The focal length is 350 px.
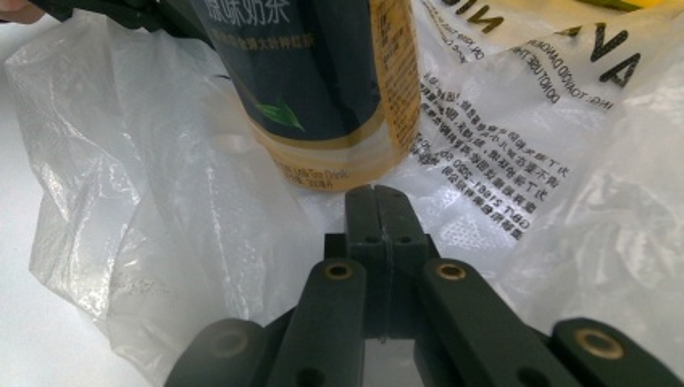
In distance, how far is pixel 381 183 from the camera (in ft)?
0.37

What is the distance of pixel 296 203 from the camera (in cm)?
12.0

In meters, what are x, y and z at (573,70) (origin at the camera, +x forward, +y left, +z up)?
(0.119, -0.079, 0.042)

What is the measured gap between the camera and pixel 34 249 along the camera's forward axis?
0.438ft

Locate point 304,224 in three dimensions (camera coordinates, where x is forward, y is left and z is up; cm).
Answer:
(11.5, 1.2, -1.0)

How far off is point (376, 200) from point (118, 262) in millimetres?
90

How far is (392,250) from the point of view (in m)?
0.08

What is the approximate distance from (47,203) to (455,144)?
15.5cm

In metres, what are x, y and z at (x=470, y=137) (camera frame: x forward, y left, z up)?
(0.120, -0.044, 0.019)

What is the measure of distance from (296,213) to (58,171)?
0.10 meters

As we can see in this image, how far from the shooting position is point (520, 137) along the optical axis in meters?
0.12

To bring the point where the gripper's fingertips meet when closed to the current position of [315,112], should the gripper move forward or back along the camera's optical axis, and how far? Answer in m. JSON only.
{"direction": "back", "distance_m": 0.023}

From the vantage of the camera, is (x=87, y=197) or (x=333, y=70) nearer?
(x=333, y=70)

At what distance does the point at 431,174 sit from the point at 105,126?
0.455ft

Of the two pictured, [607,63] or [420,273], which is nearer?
[420,273]

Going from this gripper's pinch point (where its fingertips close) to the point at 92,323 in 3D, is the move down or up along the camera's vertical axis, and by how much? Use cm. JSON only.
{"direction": "down", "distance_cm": 3.7}

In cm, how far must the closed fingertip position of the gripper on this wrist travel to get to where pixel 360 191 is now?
1.8

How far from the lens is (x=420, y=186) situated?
0.12 metres

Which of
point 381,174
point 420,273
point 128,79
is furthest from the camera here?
point 128,79

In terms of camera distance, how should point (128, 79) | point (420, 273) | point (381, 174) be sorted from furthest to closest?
point (128, 79), point (381, 174), point (420, 273)

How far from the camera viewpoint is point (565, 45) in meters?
0.12

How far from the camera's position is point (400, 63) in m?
0.09

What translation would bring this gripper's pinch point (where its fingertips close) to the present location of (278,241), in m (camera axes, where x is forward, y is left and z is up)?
(0.001, 0.029, -0.009)

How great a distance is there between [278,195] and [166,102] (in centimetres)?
6.5

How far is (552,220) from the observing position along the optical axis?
0.349ft

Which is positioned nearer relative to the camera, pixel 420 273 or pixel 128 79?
pixel 420 273

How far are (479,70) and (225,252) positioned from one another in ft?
0.36
